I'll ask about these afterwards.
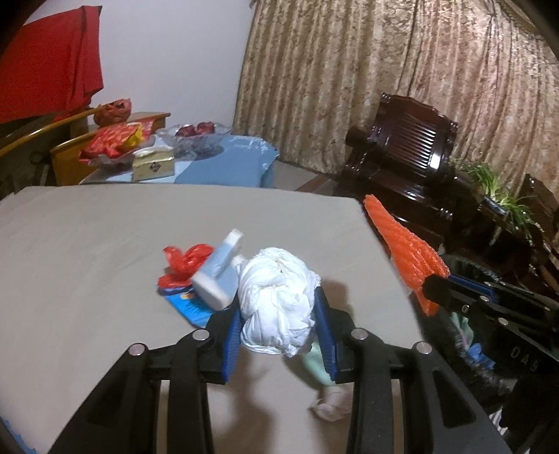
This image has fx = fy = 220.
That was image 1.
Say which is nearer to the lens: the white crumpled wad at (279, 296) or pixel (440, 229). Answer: The white crumpled wad at (279, 296)
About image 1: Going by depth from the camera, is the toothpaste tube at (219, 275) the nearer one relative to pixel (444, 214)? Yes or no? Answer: Yes
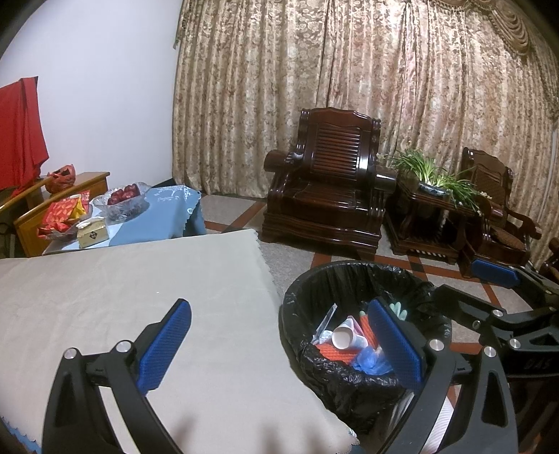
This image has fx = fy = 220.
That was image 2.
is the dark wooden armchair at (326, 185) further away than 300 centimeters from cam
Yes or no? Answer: No
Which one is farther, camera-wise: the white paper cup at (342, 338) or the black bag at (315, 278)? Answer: The black bag
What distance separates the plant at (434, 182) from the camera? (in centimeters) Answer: 132.6 centimeters
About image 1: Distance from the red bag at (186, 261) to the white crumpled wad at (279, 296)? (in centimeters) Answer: 19.7 centimeters
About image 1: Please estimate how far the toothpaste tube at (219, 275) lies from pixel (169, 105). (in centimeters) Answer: 195.2 centimeters
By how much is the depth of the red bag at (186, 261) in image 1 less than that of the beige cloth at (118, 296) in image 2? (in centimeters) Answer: 12.0 centimeters
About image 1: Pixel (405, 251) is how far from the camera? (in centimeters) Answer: 15.4 centimeters
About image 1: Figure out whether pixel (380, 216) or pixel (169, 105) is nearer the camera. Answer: Pixel (380, 216)
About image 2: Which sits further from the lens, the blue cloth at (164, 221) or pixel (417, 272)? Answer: Pixel (417, 272)
